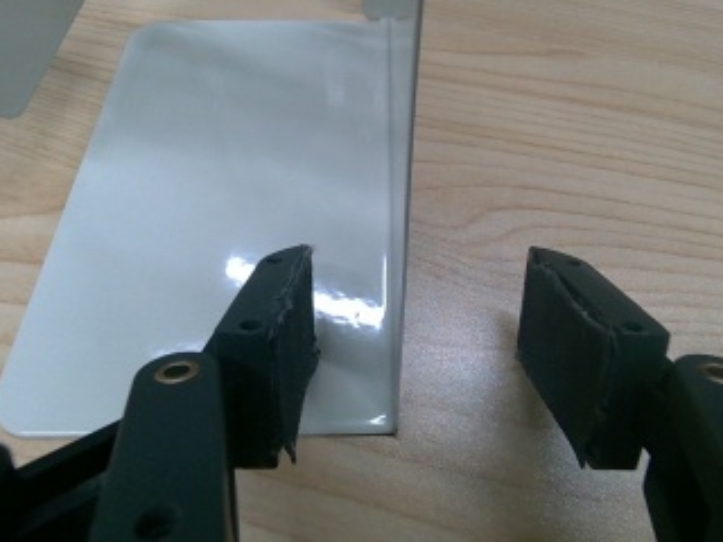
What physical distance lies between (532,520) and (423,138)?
9.9 centimetres

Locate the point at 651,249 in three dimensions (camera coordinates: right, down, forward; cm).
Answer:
(7.2, -0.5, 11.9)

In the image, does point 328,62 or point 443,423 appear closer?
point 443,423

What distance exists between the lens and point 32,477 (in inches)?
2.28

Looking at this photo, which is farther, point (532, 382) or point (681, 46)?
point (681, 46)

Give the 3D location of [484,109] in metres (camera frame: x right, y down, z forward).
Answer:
(0.037, -0.048, 0.145)

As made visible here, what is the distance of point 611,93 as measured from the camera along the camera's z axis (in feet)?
0.481

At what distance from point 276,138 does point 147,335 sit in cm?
6.5

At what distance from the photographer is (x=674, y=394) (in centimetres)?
6.0

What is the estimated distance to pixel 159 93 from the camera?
0.154 meters

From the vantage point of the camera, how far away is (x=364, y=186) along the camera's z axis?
0.433 ft

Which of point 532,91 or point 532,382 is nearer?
point 532,382

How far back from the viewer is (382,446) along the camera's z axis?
0.323ft

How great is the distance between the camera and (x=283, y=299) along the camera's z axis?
0.076m

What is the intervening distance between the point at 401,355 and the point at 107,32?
153 mm

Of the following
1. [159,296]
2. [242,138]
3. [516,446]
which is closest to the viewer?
[516,446]

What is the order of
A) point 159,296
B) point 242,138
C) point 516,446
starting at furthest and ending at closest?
point 242,138, point 159,296, point 516,446

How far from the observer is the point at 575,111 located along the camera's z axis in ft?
0.469

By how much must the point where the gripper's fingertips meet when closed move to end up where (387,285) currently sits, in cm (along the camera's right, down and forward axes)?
(-0.7, -0.3, 0.5)

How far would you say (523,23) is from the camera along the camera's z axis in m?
0.165

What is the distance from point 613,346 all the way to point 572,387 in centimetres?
1.2

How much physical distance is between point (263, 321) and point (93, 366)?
0.205 ft

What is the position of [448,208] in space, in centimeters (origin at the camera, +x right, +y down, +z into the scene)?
(2.3, -1.6, 12.7)

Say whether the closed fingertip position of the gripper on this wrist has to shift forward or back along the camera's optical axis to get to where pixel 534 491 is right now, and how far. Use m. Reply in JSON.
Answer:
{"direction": "back", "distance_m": 0.019}

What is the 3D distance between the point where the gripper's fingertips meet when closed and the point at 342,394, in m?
0.027

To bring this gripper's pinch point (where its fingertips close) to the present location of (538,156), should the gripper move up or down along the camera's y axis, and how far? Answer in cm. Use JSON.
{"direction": "up", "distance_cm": 3.8}
